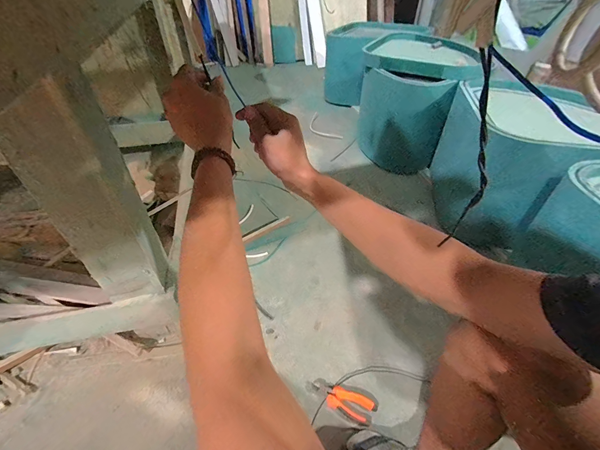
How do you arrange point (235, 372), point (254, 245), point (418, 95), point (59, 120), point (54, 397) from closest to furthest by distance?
point (235, 372)
point (59, 120)
point (54, 397)
point (254, 245)
point (418, 95)

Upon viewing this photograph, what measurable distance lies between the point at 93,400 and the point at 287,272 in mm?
615

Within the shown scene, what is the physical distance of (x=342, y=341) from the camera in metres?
0.866

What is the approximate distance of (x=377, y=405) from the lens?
28.81 inches

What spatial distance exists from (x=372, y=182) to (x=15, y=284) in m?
1.537

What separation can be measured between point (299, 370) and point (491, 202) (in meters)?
0.835

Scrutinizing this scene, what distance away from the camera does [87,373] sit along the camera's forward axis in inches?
30.41

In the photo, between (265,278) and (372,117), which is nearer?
(265,278)

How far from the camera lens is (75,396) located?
2.429 feet

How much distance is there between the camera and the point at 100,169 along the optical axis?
0.479m

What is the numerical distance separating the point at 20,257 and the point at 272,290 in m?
0.832

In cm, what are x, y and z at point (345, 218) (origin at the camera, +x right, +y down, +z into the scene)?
(6.0, -0.9, 39.1)

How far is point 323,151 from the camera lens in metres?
2.069

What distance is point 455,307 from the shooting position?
0.343 m

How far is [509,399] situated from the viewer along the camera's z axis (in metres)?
0.332

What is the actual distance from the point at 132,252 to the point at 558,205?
1115mm

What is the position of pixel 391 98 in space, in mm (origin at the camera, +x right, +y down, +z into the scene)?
(416, -571, 1340)

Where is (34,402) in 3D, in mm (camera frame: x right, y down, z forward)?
(-647, 434, 725)

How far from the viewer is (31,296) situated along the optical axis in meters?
0.903

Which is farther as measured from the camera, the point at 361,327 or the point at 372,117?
the point at 372,117

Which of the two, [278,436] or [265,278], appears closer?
[278,436]

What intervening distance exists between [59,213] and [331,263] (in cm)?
76.9

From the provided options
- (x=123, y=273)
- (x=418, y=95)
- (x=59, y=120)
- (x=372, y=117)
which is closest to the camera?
(x=59, y=120)
